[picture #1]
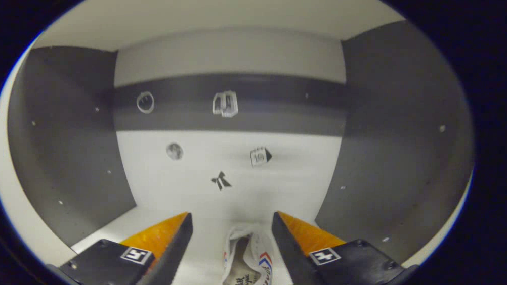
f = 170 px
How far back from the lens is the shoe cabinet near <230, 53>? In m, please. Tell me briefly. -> About 0.243 meters from the camera.
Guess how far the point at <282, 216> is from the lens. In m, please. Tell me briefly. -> About 0.131 meters.
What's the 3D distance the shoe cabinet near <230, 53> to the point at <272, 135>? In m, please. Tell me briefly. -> The distance is about 0.187 meters.
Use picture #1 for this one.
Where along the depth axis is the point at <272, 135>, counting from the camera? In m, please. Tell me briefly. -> Estimated at 0.289 meters.
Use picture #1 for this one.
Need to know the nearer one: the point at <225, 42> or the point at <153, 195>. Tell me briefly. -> The point at <225, 42> is nearer.
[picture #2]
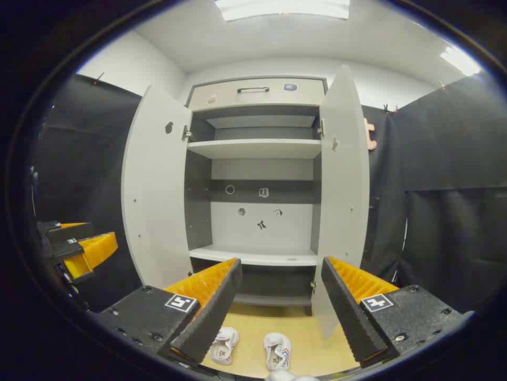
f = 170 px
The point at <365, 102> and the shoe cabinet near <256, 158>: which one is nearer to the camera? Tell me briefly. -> It looks like the shoe cabinet near <256, 158> is nearer.
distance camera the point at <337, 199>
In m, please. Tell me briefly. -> I'd estimate 0.346 meters.
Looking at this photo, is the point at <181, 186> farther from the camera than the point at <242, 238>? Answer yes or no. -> no
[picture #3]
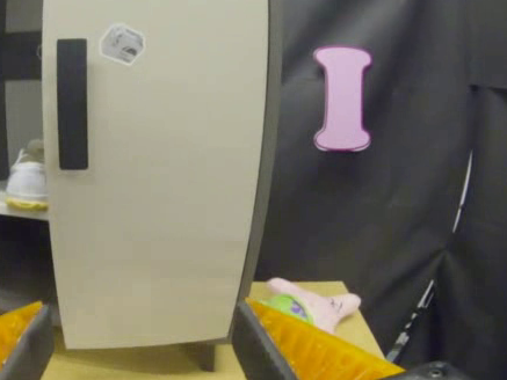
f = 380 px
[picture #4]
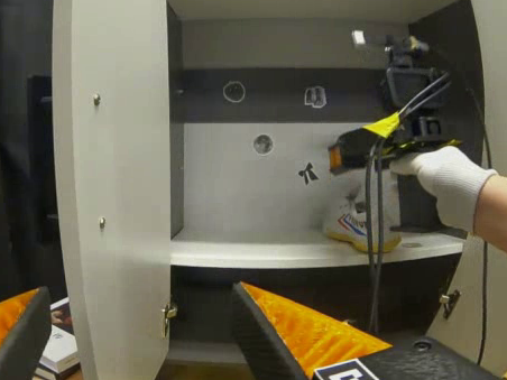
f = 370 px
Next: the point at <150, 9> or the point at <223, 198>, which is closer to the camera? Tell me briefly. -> The point at <150, 9> is nearer.
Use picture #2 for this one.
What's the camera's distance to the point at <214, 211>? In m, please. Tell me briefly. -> Roughly 0.822 meters.
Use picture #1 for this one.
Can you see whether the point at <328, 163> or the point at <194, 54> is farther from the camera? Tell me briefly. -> The point at <328, 163>.
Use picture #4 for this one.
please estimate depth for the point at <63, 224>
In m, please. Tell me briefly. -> 0.198 meters.
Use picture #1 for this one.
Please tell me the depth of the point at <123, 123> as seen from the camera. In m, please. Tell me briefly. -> About 0.264 meters.
